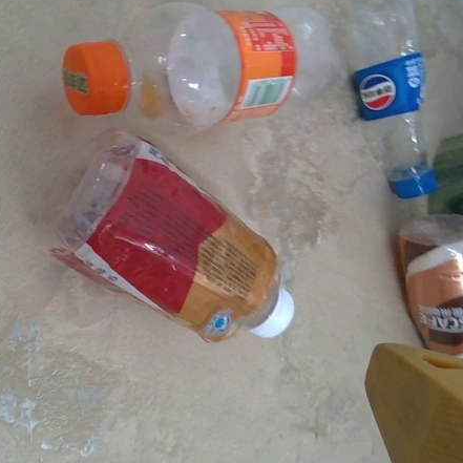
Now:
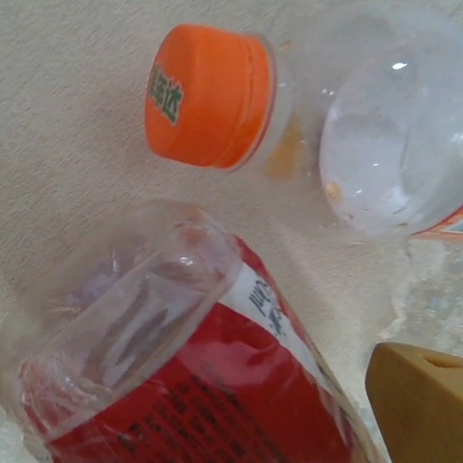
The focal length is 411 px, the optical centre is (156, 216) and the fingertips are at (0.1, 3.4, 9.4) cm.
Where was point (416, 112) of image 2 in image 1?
[200, 53]
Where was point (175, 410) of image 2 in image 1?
[135, 207]
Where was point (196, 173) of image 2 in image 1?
[105, 124]
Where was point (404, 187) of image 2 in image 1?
[209, 90]
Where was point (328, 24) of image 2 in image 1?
[144, 24]
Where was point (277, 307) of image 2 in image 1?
[164, 157]
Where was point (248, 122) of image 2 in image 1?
[121, 83]
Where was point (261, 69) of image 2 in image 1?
[118, 55]
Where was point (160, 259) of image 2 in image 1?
[103, 151]
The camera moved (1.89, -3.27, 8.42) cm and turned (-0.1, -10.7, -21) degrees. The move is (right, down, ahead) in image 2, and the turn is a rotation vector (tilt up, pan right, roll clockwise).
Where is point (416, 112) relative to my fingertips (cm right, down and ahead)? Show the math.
Same point in image 1: (200, 53)
Lens distortion: small
Corrected for the turn = (200, 53) rotated by (0.1, 10.7, 21) degrees = (338, 86)
Shift in x = 338 - 416 = -78 px
Pixels from centre = 338 - 156 = 182 px
Depth = (focal length × move right - pixels from centre × move ahead) / shift = (411 × 1.89 - 182 × 8.42) / (-78) = (776.79 - 1532.44) / (-78) = -755.65 / (-78) = 9.7 cm
Right of the camera = (x - centre x) × depth / focal length = (416 - 156) × 9.7 / 411 = 6.1 cm
Down from the camera = (y - centre y) × depth / focal length = (112 - 216) × 9.7 / 411 = -2.5 cm
From the fingertips = (right, down, depth) - fingertips = (6.1, -2.5, 9.7) - (0.1, 3.4, 9.4) = (6.0, -5.9, 0.3) cm
If I closed now, would that point be between the fingertips? no
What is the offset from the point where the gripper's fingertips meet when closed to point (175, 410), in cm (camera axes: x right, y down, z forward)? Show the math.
Same point in image 1: (135, 207)
Lens distortion: small
Corrected for the turn = (135, 207) rotated by (0.1, 10.7, 21) degrees = (215, 213)
Shift in y = 213 - 410 = -197 px
Pixels from centre = 213 - 216 = -3 px
Depth = (focal length × move down - pixels from centre × move ahead) / shift = (411 × (-3.27) - (-3) × 8.42) / (-197) = (-1343.97 - (-25.26)) / (-197) = -1318.71 / (-197) = 6.7 cm
Right of the camera = (x - centre x) × depth / focal length = (175 - 156) × 6.7 / 411 = 0.3 cm
Down from the camera = (y - centre y) × depth / focal length = (410 - 216) × 6.7 / 411 = 3.2 cm
From the fingertips = (right, down, depth) - fingertips = (0.3, 3.2, 6.7) - (0.1, 3.4, 9.4) = (0.2, -0.2, -2.7) cm
If I closed now, would that point be between the fingertips? maybe
